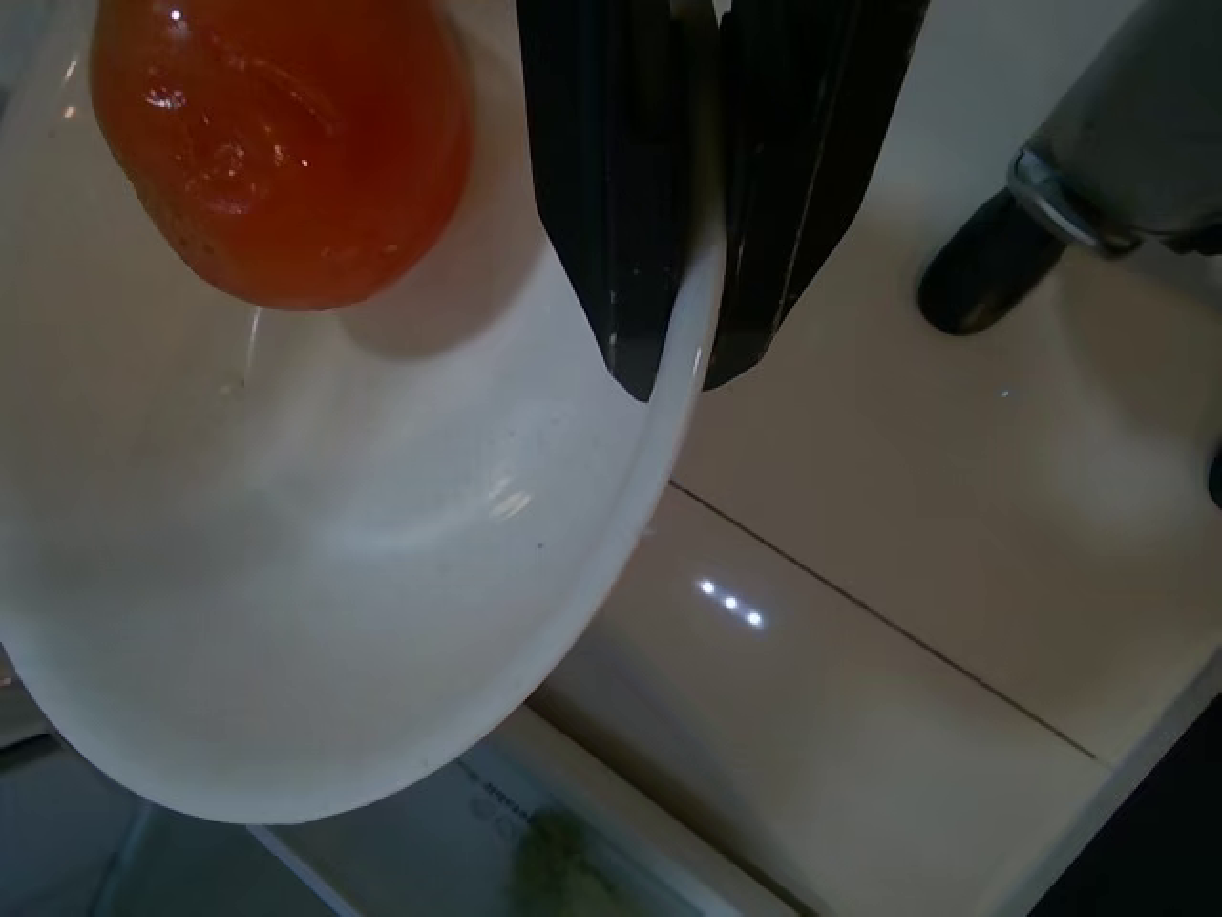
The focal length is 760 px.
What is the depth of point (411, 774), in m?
0.092
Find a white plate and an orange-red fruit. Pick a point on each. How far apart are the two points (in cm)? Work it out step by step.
White plate: at (346, 575), depth: about 14.4 cm
Orange-red fruit: at (279, 144), depth: about 10.7 cm
Difference across the image: about 6.6 cm
Depth difference = 14.4 - 10.7 = 3.7 cm
Total distance = sqrt(difference across the image^2 + depth difference^2) = sqrt(6.6^2 + 3.7^2) = 7.6 cm
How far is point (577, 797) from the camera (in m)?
0.565
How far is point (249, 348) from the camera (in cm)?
16.5
